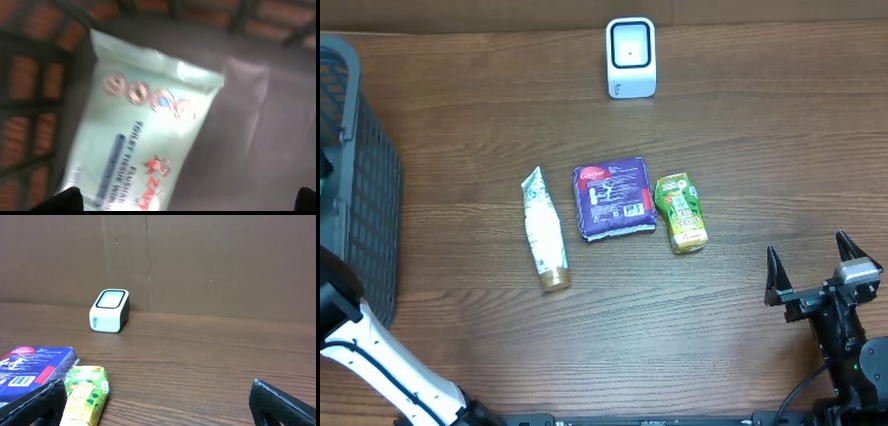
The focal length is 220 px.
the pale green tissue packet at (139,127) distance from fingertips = 5.9 cm
